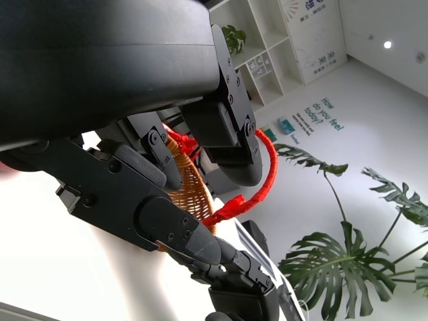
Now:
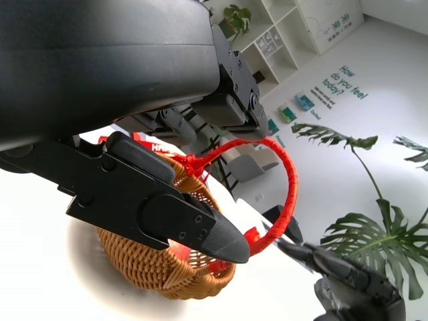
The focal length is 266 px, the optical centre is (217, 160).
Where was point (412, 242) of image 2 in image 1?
[368, 263]
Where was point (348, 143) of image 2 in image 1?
[321, 168]
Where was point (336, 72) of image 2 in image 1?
[318, 103]
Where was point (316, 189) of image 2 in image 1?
[287, 209]
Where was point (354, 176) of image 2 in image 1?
[323, 201]
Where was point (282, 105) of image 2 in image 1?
[264, 126]
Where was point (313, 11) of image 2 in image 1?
[304, 43]
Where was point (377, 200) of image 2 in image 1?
[341, 222]
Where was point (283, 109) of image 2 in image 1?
[265, 130]
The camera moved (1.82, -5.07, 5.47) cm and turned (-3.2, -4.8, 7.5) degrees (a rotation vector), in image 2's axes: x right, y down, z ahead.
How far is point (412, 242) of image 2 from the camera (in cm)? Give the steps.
Same point in image 1: (368, 263)
Lens distortion: small
Without the rotation = (368, 263) rotated by (3.2, 4.8, -7.5) degrees = (408, 229)
Parallax in y = 229 - 242 = -13 px
Pixels from centre = 229 - 160 = 69 px
Depth = (focal length · move down - pixels from centre · move ahead) / parallax = (266 · (-5.07) - 69 · 5.47) / (-13) = (-1348.62 - 377.43) / (-13) = -1726.05 / (-13) = 132.8 cm
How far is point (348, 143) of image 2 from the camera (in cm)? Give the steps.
Same point in image 1: (321, 168)
Lens distortion: small
Without the rotation = (321, 168) rotated by (3.2, 4.8, -7.5) degrees = (347, 138)
Parallax in y = 138 - 143 = -5 px, too small to triangulate
Estimated depth ≈ 198.9 cm
